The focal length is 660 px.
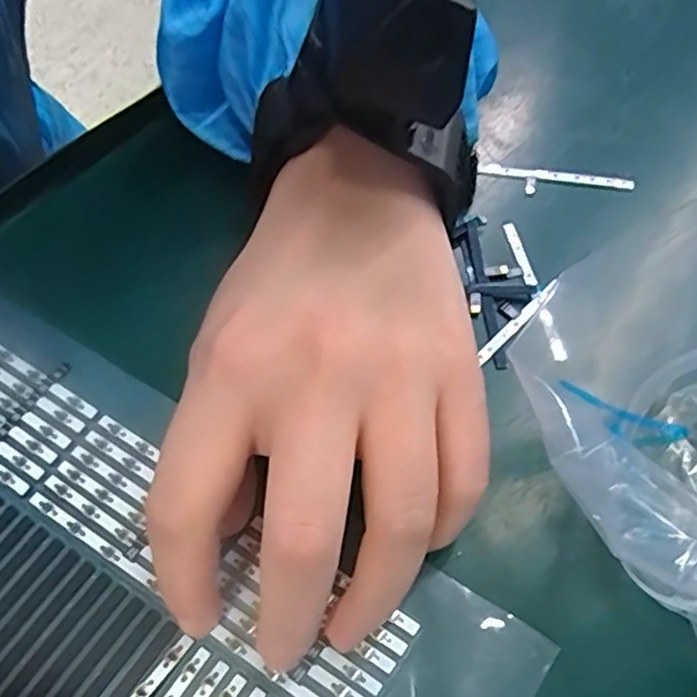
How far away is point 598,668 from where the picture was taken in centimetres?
17.9

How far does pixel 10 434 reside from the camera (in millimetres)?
217

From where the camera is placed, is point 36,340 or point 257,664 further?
point 36,340

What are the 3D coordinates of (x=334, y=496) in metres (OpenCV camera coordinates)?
(-0.003, 0.035, 0.151)

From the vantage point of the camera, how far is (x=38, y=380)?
0.227 meters

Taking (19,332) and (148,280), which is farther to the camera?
(148,280)

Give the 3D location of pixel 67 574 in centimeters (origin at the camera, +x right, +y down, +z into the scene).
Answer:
(-8.6, 7.0, 19.3)

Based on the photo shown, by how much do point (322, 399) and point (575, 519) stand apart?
98 mm

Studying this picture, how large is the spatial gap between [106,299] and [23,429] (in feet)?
0.210

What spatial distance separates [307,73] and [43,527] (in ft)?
0.508

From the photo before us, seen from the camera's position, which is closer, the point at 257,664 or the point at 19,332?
the point at 257,664

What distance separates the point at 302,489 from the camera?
14.9 cm

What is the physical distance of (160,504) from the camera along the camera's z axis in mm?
157

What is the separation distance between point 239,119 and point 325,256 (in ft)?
0.324

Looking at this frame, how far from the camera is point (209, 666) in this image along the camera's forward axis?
6.89 inches

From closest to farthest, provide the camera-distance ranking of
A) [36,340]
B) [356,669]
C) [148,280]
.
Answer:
[356,669] < [36,340] < [148,280]

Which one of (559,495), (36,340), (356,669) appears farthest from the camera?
(36,340)

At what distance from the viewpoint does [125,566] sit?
0.630ft

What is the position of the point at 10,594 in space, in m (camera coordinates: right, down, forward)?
(-0.103, 0.076, 0.191)

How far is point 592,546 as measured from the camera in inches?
7.76

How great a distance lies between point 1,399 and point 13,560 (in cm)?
5.6

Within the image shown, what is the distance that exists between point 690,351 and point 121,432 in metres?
0.182

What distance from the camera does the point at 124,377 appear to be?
228mm
